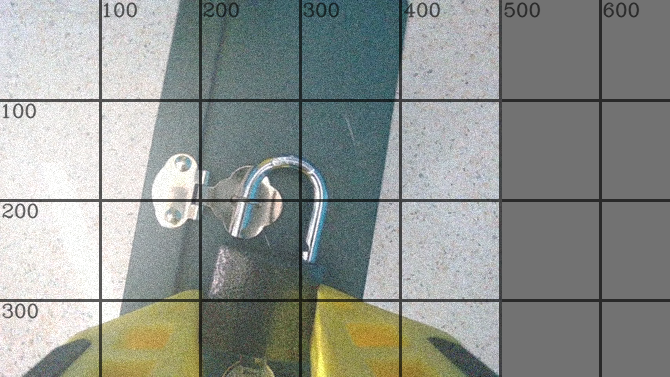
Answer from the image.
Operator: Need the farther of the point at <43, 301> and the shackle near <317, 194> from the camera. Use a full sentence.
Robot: Looking at the point at <43, 301> and the shackle near <317, 194>, the one further back is the point at <43, 301>.
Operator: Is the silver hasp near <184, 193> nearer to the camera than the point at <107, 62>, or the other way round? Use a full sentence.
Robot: Of the point at <107, 62> and the silver hasp near <184, 193>, nearest the camera position is the silver hasp near <184, 193>.
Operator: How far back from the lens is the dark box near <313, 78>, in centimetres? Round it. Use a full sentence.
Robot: Seen from the camera, the dark box near <313, 78> lies at a depth of 10 cm.
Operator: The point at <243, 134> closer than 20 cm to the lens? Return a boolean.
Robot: True
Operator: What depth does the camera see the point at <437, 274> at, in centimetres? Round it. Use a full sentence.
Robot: The camera sees the point at <437, 274> at a depth of 23 cm.
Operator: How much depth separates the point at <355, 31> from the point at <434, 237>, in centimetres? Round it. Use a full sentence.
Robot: The point at <434, 237> is farther from the camera than the point at <355, 31> by 12 cm.
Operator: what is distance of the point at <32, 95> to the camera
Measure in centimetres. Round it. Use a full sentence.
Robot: Looking through the camera, the point at <32, 95> is about 22 cm away.
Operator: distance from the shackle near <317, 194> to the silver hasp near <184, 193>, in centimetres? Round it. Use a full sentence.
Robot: As the crow flies, the shackle near <317, 194> to the silver hasp near <184, 193> is 4 cm.
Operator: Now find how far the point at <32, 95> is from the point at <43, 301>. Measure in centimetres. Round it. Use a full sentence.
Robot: A string stretched from the point at <43, 301> to the point at <32, 95> would measure 15 cm.
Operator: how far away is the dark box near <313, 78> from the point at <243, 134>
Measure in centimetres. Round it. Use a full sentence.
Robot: Going straight from the point at <243, 134> to the dark box near <313, 78> covers 3 cm.
